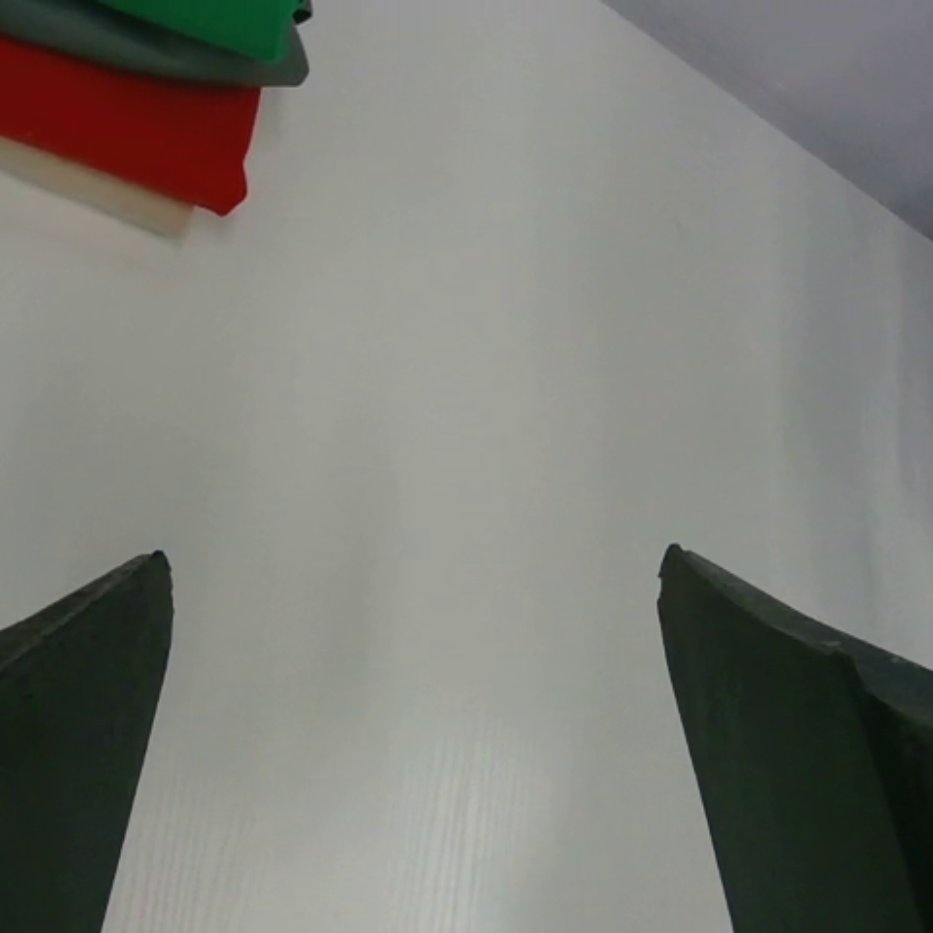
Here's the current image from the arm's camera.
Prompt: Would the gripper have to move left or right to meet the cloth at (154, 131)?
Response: Pretty sure it's left.

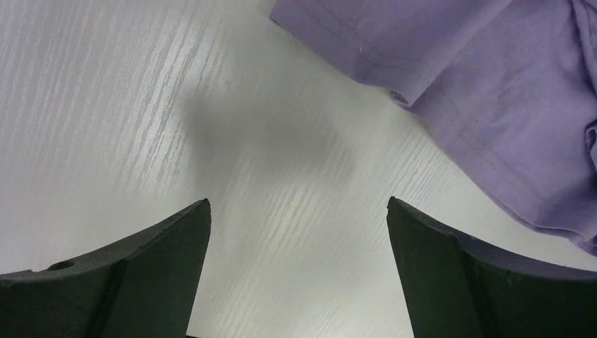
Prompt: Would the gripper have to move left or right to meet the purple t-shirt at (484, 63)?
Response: Pretty sure it's right.

